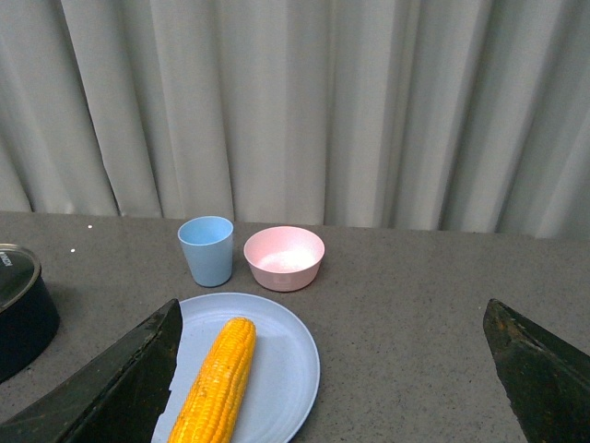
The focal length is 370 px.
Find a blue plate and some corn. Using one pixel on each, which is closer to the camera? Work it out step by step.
Blue plate: at (281, 391), depth ≈ 38.4 cm
Corn: at (207, 415), depth ≈ 31.2 cm
Compare the depths: 31.2 < 38.4
Closer to the camera: corn
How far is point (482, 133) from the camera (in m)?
0.611
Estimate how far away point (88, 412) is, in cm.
6.0
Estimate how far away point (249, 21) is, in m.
0.525
